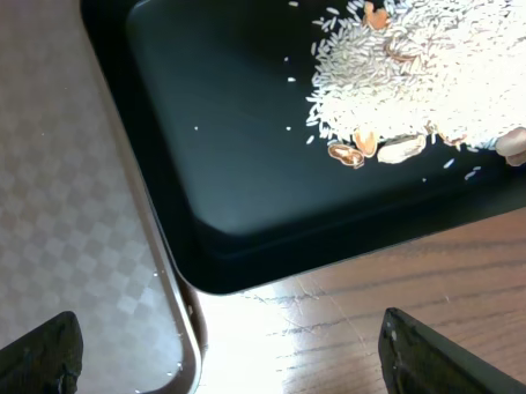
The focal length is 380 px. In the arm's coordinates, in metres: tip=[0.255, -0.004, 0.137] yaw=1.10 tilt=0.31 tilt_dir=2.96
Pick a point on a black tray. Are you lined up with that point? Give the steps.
Black tray: pixel (271, 213)
Spot straight below the gripper: (245, 229)
Gap right in the image ≈ 0.016 m
Gap up in the image ≈ 0.011 m
Image right, in the arm's axes = (cos(yaw), sin(yaw)) = (cos(1.10), sin(1.10)) = (0.454, 0.891)
Image up, in the arm's axes = (-sin(yaw), cos(yaw)) = (-0.891, 0.454)
Move = gap right × image right + gap up × image up = 0.016 × (0.454, 0.891) + 0.011 × (-0.891, 0.454) = (-0.003, 0.019) m
Target = tip + move = (0.255, -0.004) + (-0.003, 0.019) = (0.252, 0.015) m
Length of the move = √((-0.003)² + 0.019²) = 0.019 m
Lined up (within 0.02 m)? 0.019 < 0.02, so yes
